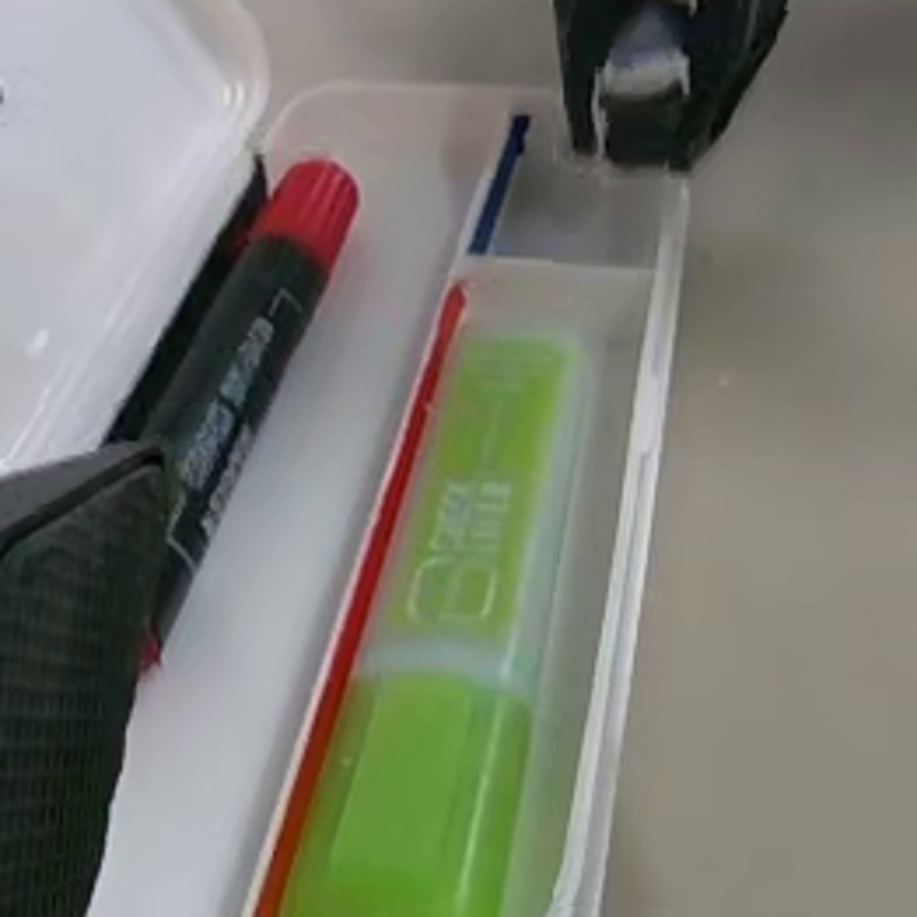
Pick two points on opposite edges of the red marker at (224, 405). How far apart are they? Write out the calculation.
Physical size ~ 1.6 cm
Edge pixels: (170, 381), (260, 422)
Size in the image = sqrt((260 - 170)**2 + (422 - 381)**2) = 99 px
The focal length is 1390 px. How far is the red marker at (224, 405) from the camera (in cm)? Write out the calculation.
Distance = focal length * physical size / size in the image = 1390 * 1.6 / 99 = 22.5 cm
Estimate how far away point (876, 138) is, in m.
0.310
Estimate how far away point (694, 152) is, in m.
0.240
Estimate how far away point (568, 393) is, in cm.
23.9
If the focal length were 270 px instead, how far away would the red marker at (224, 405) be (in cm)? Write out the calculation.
Distance = focal length * physical size / size in the image = 270 * 1.6 / 99 = 4.4 cm
